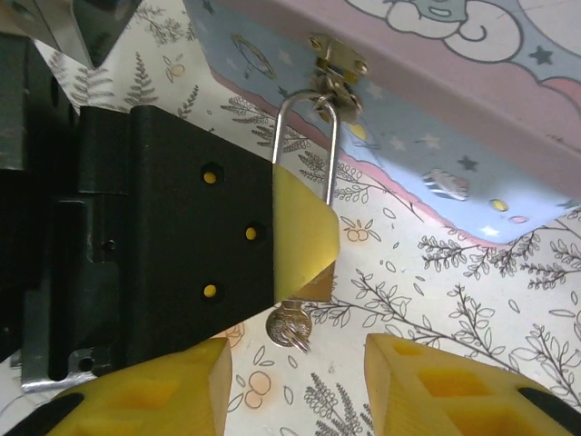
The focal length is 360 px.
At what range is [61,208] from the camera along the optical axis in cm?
7.7

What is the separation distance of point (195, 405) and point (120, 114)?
0.064 m

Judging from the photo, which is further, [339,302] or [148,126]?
[339,302]

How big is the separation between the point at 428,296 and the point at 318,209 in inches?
2.81

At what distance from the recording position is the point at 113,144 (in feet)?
0.260

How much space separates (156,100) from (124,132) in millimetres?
117

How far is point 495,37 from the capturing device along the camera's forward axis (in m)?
0.092

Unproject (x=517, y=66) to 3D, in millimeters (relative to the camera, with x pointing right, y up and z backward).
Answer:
(57, 38, -88)

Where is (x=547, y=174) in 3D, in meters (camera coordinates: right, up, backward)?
(0.067, 0.011, -0.092)

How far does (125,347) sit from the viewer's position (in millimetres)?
77

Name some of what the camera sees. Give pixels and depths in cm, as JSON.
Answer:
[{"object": "small silvery key", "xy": [289, 327], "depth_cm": 11.9}, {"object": "floral cloth", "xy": [436, 300], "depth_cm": 14.3}]

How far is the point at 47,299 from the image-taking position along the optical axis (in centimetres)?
7.2

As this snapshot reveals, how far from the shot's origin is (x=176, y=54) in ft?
0.633

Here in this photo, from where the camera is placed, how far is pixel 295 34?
0.109m

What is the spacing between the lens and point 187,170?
3.18 inches

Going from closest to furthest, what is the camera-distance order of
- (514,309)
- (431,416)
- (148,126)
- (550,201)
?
1. (431,416)
2. (148,126)
3. (550,201)
4. (514,309)

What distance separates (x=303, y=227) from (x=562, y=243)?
0.399 feet

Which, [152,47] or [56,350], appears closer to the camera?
[56,350]
